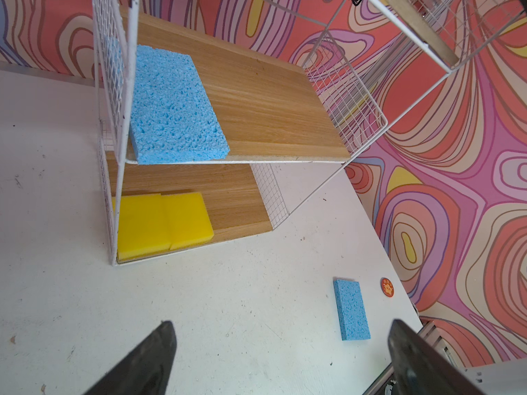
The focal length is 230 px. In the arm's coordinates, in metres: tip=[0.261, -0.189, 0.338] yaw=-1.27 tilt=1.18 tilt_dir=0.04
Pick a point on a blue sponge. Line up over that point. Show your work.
Blue sponge: at (175, 127)
Going straight down, the gripper lands at: (150, 372)
Error right in the picture ~ -0.066 m (measured in the arm's xy plane; from this camera angle, the point appears right of the landing spot)
Error up in the picture ~ 0.151 m
Picture right, in the arm's axes = (cos(yaw), sin(yaw)) = (cos(-1.27), sin(-1.27)) = (0.296, -0.955)
Picture up, in the arm's axes = (-sin(yaw), cos(yaw)) = (0.955, 0.296)
Move = error right * picture right + error up * picture up = -0.066 * (0.296, -0.955) + 0.151 * (0.955, 0.296) = (0.125, 0.108) m
Target = tip + move = (0.261, -0.189) + (0.125, 0.108) = (0.386, -0.081) m
Distance to move = sqrt(0.125**2 + 0.108**2) = 0.165 m
Already lined up (within 0.02 m)? 0.165 >= 0.02, so no
